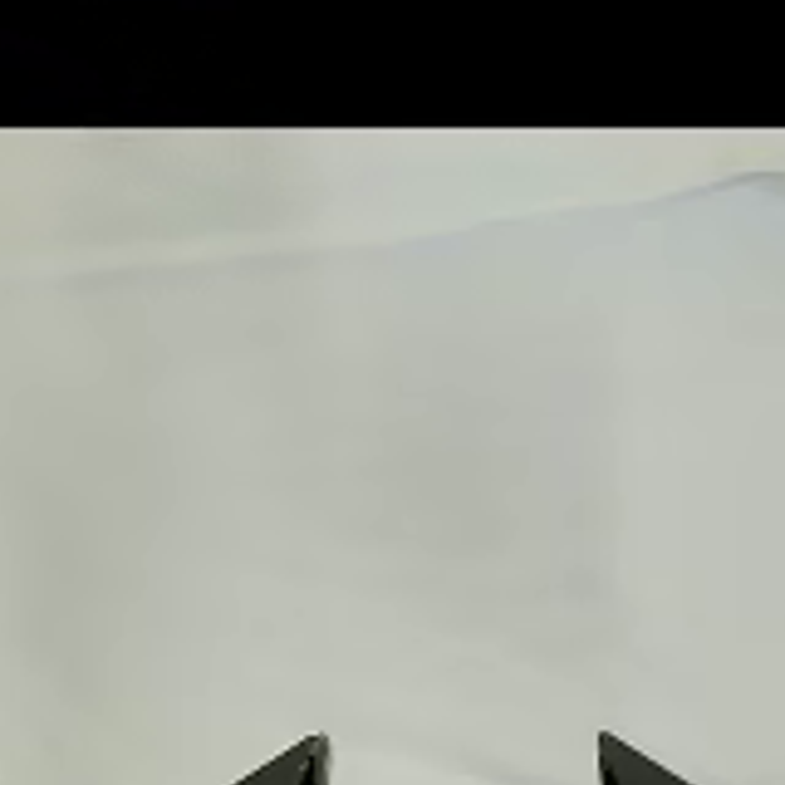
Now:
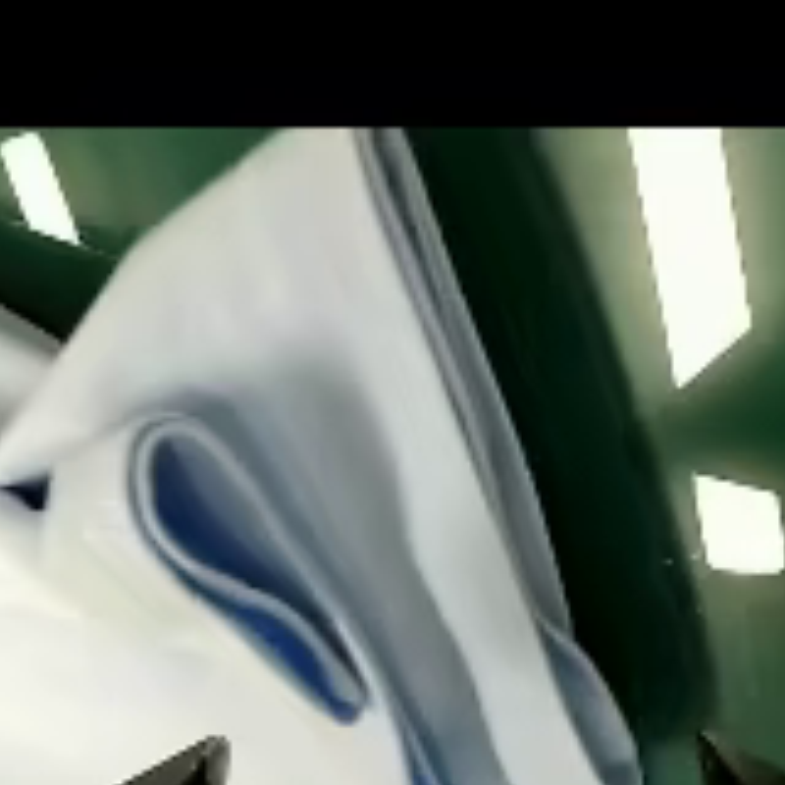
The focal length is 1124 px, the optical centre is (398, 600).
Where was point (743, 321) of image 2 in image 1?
out of view
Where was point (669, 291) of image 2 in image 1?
out of view
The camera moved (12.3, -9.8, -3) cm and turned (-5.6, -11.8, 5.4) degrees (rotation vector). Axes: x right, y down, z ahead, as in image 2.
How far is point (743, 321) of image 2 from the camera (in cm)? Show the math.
In image 1: out of view, so can't triangulate
Depth by eye ≈ 16.5 cm
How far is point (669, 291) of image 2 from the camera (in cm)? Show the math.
In image 1: out of view, so can't triangulate
Depth by eye ≈ 16.9 cm
